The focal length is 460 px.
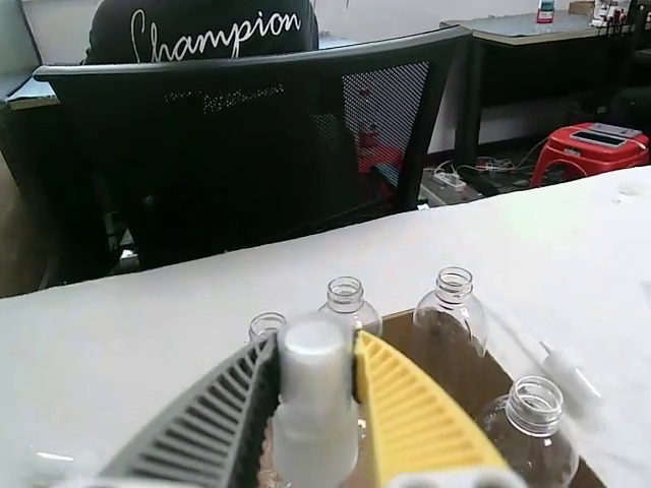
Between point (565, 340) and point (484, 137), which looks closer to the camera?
point (565, 340)

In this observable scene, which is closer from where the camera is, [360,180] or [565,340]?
[565,340]

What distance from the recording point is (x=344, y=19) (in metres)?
1.934

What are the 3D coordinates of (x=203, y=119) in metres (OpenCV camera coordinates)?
(-0.143, -0.146, 0.532)

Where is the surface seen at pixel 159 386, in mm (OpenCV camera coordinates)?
(-130, 109, 355)

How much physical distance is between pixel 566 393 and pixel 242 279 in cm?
30.3

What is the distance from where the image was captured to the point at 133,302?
45.1 cm

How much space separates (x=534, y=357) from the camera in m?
0.346

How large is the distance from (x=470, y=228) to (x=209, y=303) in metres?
0.298

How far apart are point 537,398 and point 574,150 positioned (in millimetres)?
1509

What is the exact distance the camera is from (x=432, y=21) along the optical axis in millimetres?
2041

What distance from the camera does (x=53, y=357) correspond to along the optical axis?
39.2 cm

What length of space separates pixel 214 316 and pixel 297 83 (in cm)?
27.5

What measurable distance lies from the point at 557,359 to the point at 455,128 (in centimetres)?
211.5

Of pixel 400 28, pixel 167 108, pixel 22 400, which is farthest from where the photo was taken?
pixel 400 28

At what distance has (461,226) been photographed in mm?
528

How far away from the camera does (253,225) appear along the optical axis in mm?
668

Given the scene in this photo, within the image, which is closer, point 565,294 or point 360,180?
point 565,294

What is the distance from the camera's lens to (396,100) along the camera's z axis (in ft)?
1.939

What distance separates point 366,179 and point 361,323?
44.2cm

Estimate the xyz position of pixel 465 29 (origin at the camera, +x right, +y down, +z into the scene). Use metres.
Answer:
(0.161, -0.251, 0.538)

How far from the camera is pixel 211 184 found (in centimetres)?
61.0

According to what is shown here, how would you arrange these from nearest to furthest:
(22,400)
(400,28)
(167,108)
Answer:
(22,400) < (167,108) < (400,28)
